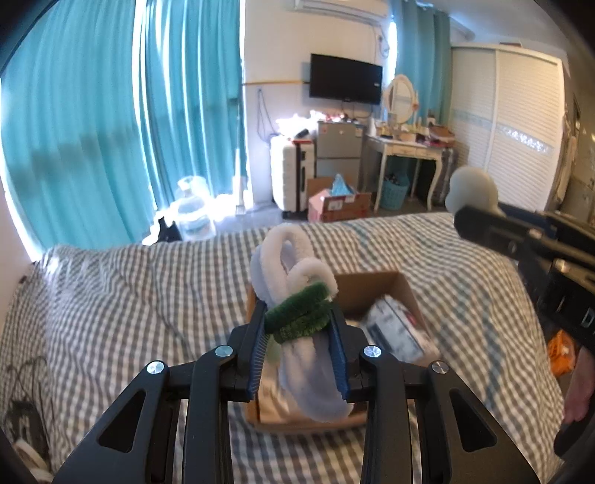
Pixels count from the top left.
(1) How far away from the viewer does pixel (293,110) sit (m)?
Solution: Roughly 1.754 m
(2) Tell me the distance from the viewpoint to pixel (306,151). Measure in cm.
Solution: Roughly 163.1 cm
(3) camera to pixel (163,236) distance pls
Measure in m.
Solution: Roughly 1.639 m
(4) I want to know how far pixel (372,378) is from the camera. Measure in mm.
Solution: Roughly 66 mm
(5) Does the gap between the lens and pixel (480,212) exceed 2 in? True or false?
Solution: True
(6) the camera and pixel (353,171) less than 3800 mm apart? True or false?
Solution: True
